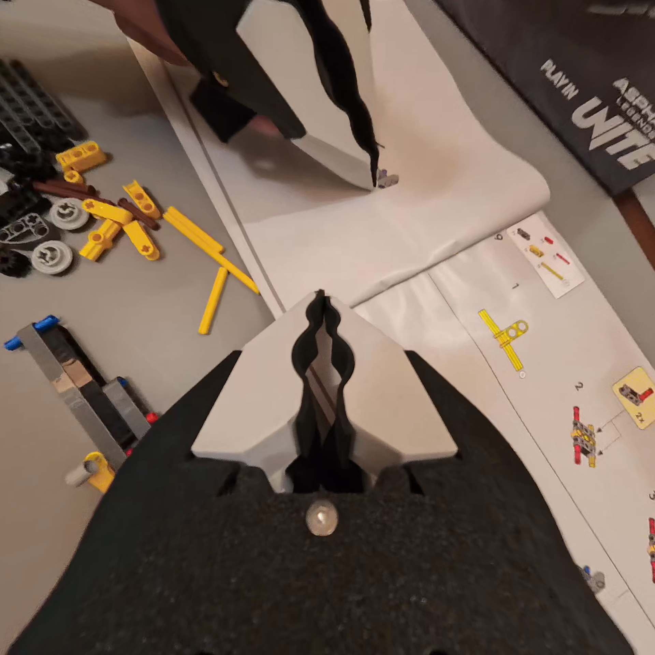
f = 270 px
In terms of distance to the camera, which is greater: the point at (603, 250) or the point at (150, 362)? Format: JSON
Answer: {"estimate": "point at (603, 250)"}
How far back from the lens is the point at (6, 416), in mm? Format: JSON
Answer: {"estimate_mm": 135}
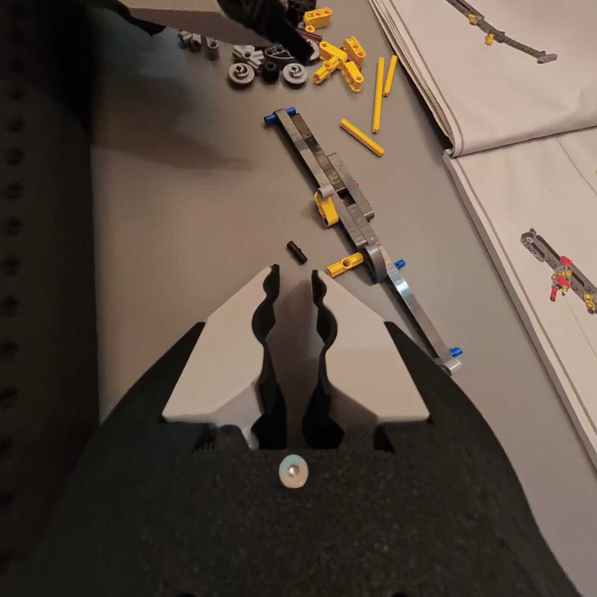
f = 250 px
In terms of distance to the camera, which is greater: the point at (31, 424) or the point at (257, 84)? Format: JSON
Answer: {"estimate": "point at (257, 84)"}
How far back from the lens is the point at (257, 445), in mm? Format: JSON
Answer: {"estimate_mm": 136}
